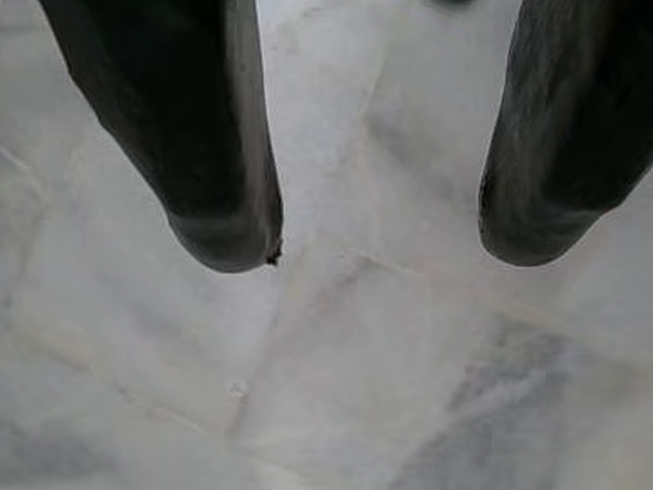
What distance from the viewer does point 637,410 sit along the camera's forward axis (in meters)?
0.638

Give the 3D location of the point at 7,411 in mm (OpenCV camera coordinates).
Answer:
(-358, 189, 747)

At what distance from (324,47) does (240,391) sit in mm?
351

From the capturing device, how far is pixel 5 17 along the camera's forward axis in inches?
27.22

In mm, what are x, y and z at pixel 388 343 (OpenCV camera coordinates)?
(62, 100, 663)

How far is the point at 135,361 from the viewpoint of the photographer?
27.84 inches

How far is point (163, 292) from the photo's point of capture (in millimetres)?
691

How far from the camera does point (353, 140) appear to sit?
0.650 meters

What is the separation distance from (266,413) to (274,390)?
28 millimetres

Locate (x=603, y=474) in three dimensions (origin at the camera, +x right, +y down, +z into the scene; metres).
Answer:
(0.283, 0.234, 0.648)

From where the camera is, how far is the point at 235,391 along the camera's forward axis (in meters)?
0.690

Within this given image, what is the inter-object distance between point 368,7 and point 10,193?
0.397 metres

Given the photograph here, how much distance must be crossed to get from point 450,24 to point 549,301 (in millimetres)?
276

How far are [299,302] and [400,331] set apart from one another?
4.14 inches

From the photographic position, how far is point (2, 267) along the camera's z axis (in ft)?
2.328

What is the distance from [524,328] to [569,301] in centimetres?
5.0

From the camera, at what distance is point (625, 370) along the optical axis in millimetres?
635

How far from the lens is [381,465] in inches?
26.54
